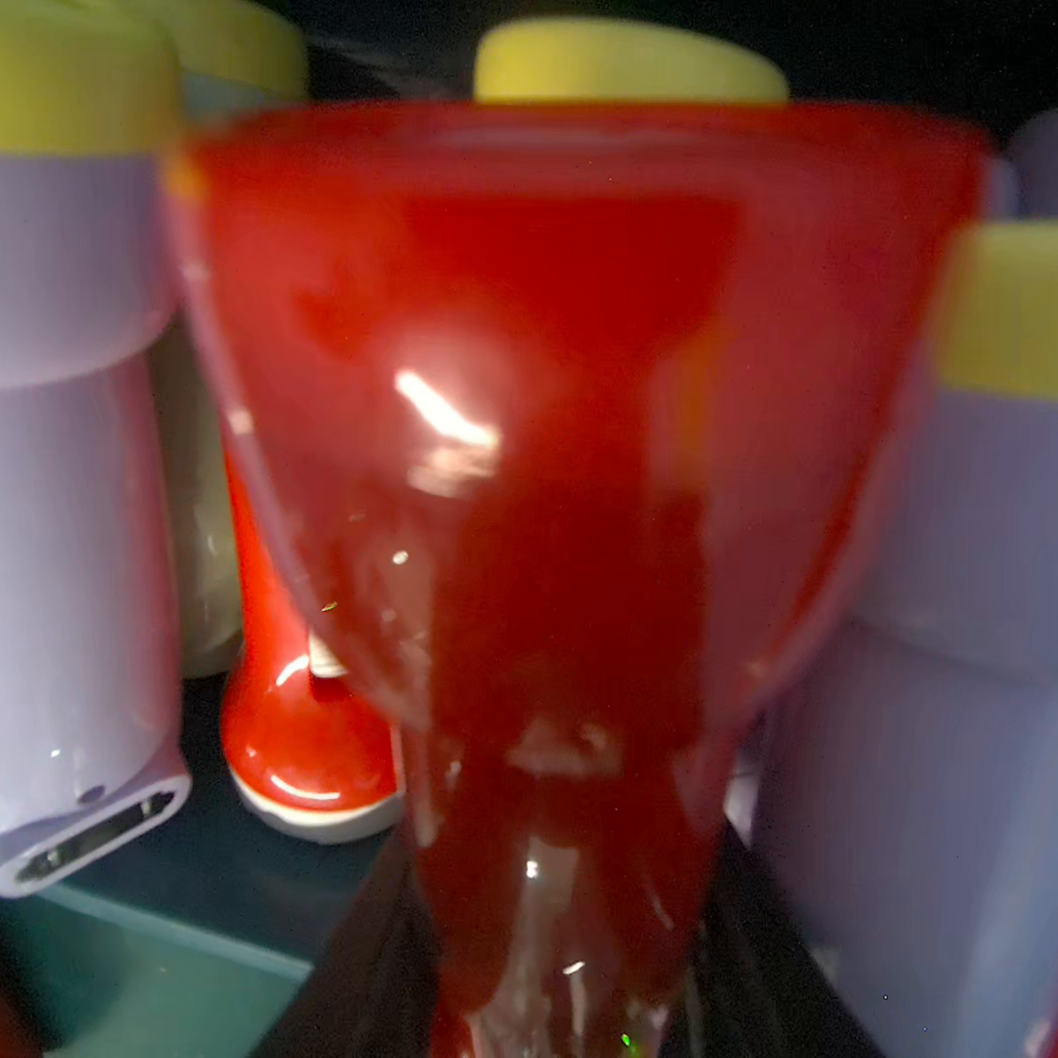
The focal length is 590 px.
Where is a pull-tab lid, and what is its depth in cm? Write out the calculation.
Position in the image: (545, 60)
Edges: (476, 59), (768, 60)
Apparent size = sqrt((768 - 476)**2 + (60 - 59)**2) = 292 px
Real size ~ 3.7 cm
Depth = focal length * real size / apparent size = 590 * 3.7 / 292 = 7.5 cm
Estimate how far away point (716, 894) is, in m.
0.07
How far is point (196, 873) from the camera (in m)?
0.11
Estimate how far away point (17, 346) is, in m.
0.07
